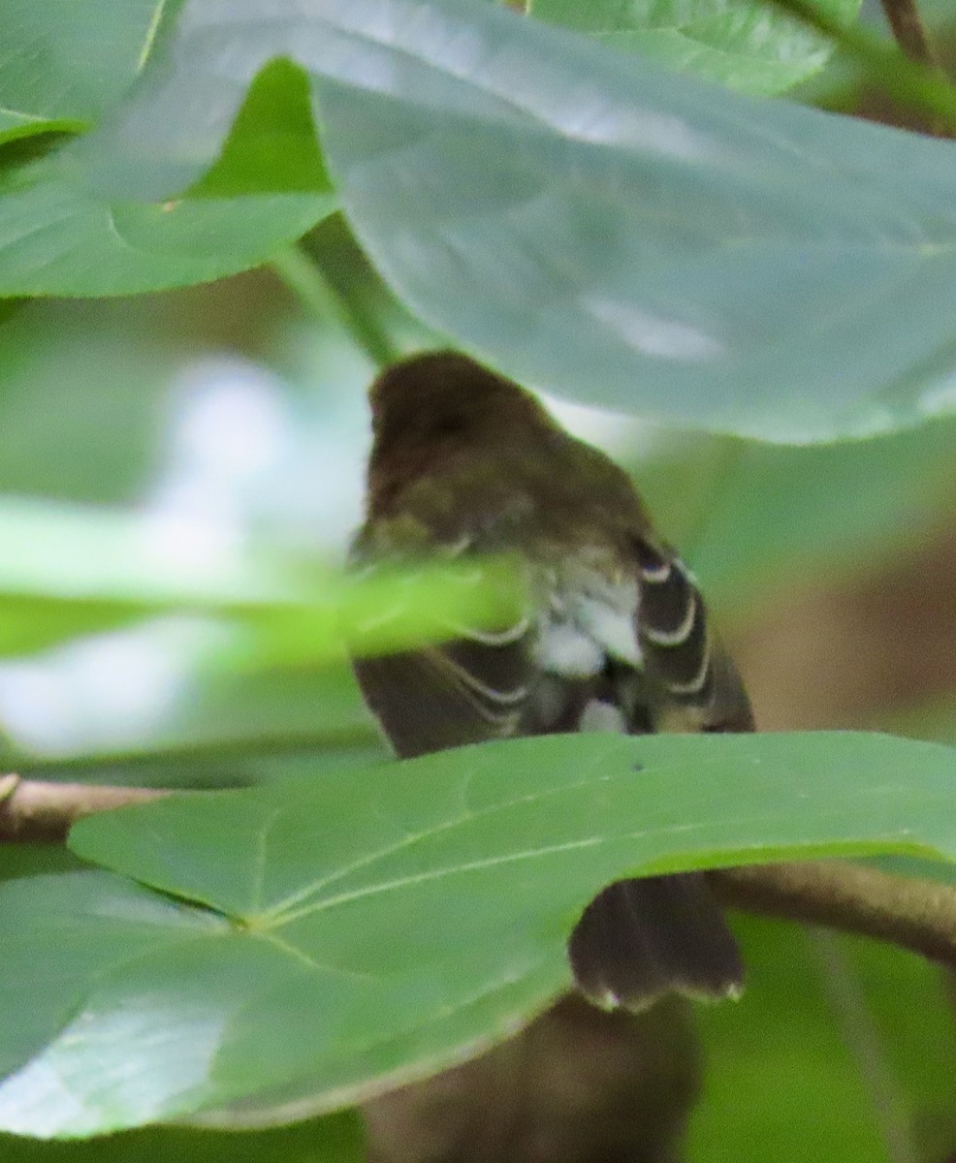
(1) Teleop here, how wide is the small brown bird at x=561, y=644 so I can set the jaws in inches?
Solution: approximately 2in
